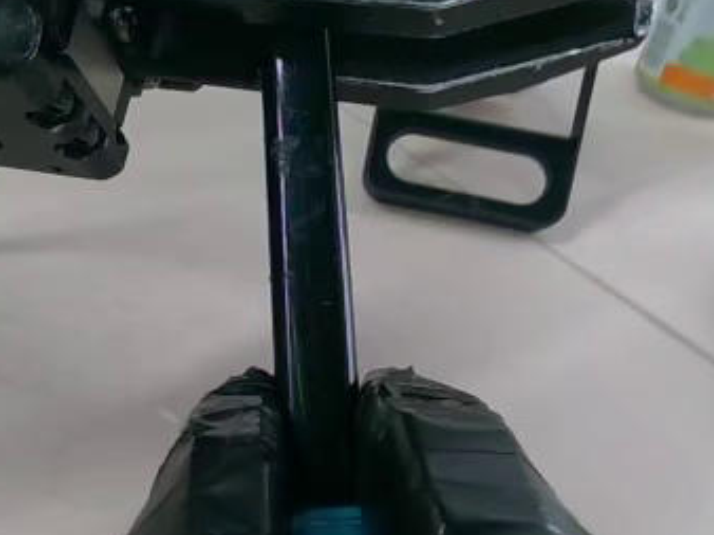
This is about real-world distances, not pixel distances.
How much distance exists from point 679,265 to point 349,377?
0.873 ft

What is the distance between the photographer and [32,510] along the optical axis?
179 mm

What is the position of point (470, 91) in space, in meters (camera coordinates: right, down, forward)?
(0.014, -0.022, 0.109)

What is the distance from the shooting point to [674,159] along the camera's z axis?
0.41m

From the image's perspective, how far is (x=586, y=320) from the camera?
29.0 centimetres

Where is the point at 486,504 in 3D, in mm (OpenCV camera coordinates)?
(10, 18, 65)

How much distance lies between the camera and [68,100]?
0.10 meters

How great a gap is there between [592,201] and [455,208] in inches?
2.88

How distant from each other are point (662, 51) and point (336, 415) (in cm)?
40.0

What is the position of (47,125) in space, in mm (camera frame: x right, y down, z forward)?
(-39, -18, 102)

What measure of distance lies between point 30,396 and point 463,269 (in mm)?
156

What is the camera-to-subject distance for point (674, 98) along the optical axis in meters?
0.46

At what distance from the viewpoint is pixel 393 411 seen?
0.08m

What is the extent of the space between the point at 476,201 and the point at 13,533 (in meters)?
0.21

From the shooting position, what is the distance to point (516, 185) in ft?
1.15

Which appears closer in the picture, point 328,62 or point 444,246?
point 328,62

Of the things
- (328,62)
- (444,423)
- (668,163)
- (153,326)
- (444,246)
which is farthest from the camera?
(668,163)

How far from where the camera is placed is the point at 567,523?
0.07m

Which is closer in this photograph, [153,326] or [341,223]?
[341,223]

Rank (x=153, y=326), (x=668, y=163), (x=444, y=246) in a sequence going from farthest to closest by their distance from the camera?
(x=668, y=163) > (x=444, y=246) > (x=153, y=326)

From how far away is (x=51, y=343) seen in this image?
22.6 cm

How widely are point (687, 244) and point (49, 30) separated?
11.82 inches
